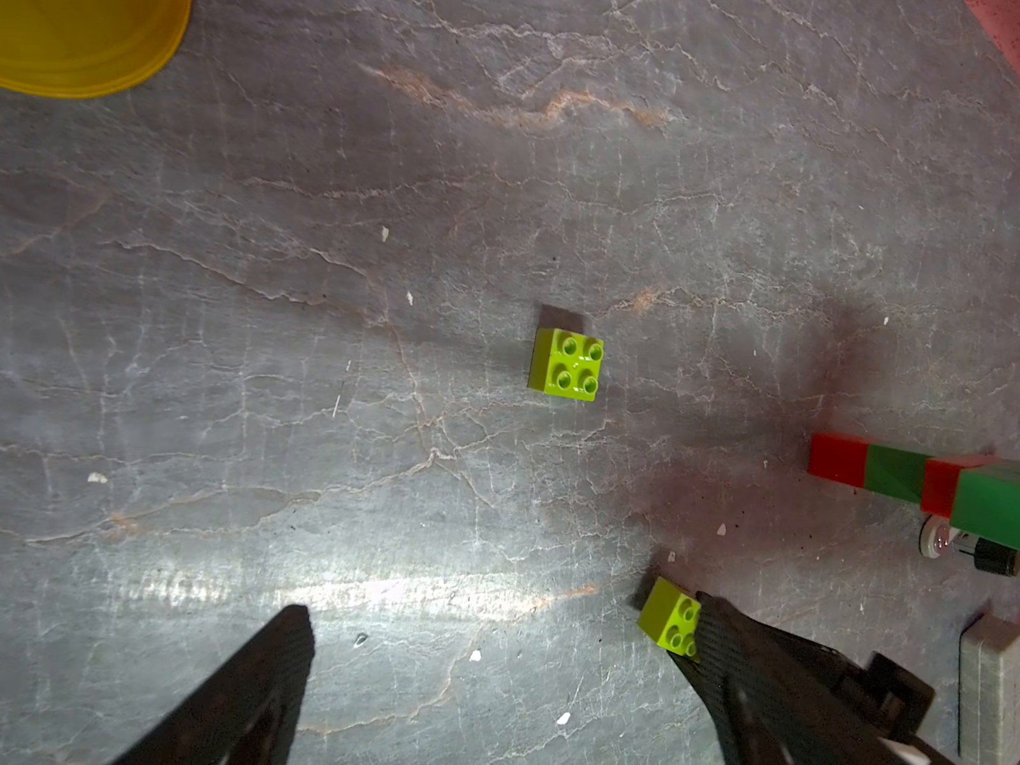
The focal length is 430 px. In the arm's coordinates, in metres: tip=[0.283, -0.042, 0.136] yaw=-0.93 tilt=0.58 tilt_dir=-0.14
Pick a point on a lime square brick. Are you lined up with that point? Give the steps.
Lime square brick: at (567, 357)
Going straight down, the gripper lands at: (397, 474)
Error right in the image: about 0.083 m
Error up in the image: about 0.053 m
Image right, in the arm's axes = (cos(yaw), sin(yaw)) = (cos(-0.93), sin(-0.93)) = (0.598, -0.802)
Image up, in the arm's axes = (-sin(yaw), cos(yaw)) = (0.802, 0.598)
Move = error right * image right + error up * image up = 0.083 * (0.598, -0.802) + 0.053 * (0.802, 0.598) = (0.092, -0.035) m
Goal = tip + move = (0.283, -0.042) + (0.092, -0.035) = (0.375, -0.077) m
Length of the move = sqrt(0.092^2 + (-0.035)^2) = 0.098 m
Lined up (within 0.02 m)? 0.098 >= 0.02, so no
